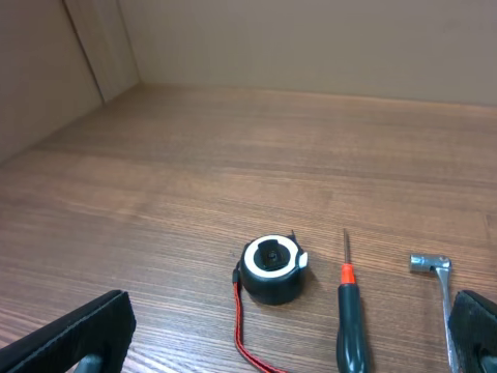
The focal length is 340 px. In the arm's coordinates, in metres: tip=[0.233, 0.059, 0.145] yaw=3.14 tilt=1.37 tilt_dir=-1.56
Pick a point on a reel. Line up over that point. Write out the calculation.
Reel: at (272, 268)
Going straight down, the gripper lands: below the picture
Error right in the picture ≈ -0.021 m
Error up in the picture ≈ 0.116 m
Picture right, in the arm's axes = (cos(yaw), sin(yaw)) = (cos(3.14), sin(3.14)) = (-1.000, 0.002)
Picture up, in the arm's axes = (-sin(yaw), cos(yaw)) = (-0.002, -1.000)
Move = error right * picture right + error up * picture up = -0.021 * (-1.000, 0.002) + 0.116 * (-0.002, -1.000) = (0.021, -0.116) m
New position = tip + move = (0.233, 0.059) + (0.021, -0.116) = (0.254, -0.057) m
Length of the move = sqrt(0.021^2 + (-0.116)^2) = 0.118 m
Lined up before the move (within 0.02 m)? 0.118 >= 0.02, so no
